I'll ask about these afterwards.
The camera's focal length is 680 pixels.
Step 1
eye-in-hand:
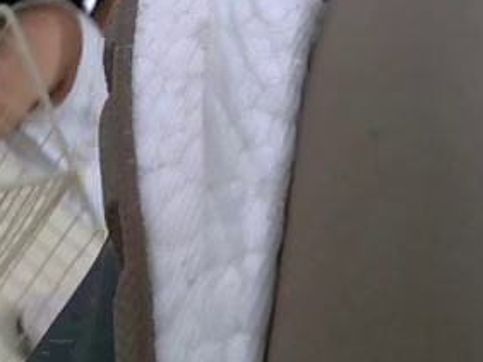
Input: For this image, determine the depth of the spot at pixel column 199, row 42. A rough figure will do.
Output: Approximately 6 cm.
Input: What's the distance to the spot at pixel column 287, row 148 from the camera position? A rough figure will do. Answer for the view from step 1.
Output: Approximately 6 cm.
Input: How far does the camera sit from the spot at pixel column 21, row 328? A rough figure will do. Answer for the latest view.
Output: Approximately 48 cm.
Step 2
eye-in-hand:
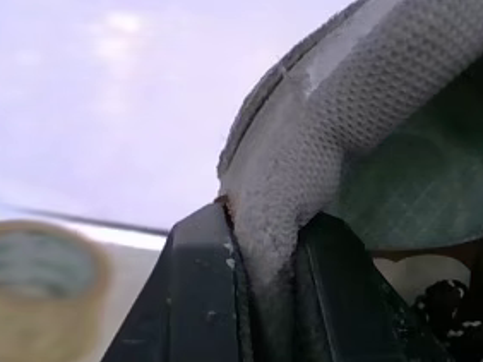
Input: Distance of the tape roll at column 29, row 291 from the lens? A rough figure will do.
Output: Approximately 41 cm.
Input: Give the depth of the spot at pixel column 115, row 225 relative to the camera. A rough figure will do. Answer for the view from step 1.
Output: Approximately 6 cm.
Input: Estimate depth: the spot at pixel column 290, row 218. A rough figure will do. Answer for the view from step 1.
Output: Approximately 6 cm.
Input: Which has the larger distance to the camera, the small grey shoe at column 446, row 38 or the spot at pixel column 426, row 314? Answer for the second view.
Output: The spot at pixel column 426, row 314.
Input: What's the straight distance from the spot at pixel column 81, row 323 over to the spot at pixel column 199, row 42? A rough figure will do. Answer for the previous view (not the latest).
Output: Approximately 3 cm.
